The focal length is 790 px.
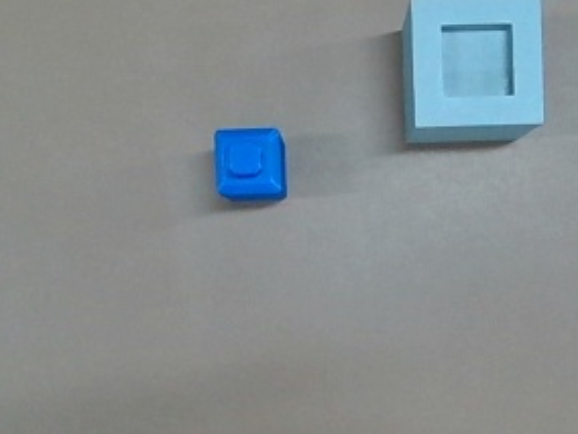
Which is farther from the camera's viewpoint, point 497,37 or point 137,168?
point 137,168

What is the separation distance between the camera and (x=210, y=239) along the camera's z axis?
24.85 inches

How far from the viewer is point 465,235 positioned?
0.619 m

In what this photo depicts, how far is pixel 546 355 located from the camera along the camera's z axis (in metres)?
0.610

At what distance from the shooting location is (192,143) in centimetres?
63.6

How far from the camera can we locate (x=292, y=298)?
0.625m

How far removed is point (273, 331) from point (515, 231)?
0.687 ft

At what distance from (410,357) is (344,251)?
0.100m

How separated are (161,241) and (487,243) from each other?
0.259m

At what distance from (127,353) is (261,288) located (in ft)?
0.390

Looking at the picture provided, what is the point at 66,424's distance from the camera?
0.631m

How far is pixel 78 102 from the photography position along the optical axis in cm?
64.2

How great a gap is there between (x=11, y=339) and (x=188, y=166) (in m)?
0.197

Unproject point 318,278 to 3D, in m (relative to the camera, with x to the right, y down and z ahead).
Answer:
(0.024, 0.049, 0.625)

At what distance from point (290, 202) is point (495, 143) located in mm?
170

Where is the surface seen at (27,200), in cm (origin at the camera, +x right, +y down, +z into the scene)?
(-20.4, -1.1, 64.1)

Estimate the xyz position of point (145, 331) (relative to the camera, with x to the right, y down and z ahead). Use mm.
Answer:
(-113, 92, 631)

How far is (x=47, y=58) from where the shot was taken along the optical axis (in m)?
0.645

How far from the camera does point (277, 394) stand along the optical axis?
622 mm

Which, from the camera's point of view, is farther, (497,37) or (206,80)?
(206,80)

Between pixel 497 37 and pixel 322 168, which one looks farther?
pixel 322 168
